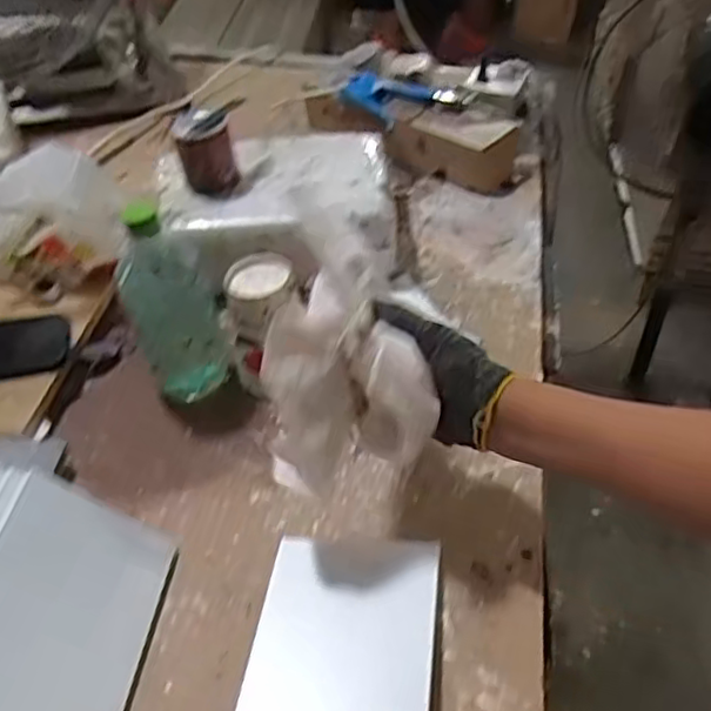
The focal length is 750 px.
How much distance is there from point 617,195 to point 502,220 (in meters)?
1.262

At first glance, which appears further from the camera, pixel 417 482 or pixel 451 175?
pixel 451 175

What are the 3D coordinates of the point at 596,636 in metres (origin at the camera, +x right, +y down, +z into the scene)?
(0.451, 0.525, 1.366)

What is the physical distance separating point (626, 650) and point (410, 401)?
3.509 feet

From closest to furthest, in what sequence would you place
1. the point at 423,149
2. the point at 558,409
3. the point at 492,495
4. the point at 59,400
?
the point at 558,409, the point at 492,495, the point at 59,400, the point at 423,149

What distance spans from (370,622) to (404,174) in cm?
65.0

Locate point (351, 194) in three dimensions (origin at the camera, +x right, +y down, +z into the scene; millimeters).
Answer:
(-2, -181, 849)

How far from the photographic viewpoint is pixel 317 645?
564mm

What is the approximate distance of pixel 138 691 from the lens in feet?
1.922

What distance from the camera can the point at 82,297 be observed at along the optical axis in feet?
2.791

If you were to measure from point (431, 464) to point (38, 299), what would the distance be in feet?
1.569

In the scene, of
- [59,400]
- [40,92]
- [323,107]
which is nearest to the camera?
[59,400]

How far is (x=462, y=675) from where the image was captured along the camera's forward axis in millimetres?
552

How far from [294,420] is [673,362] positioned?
1523 millimetres

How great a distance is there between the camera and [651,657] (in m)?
1.345

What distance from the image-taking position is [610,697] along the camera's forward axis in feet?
4.362

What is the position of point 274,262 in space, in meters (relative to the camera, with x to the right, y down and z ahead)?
(-0.077, -0.091, 0.745)

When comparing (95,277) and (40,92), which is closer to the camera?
(95,277)

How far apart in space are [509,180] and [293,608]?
67.4cm

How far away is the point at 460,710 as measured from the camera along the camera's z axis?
53.5cm

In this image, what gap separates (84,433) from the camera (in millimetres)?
765

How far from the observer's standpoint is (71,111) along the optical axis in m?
1.249
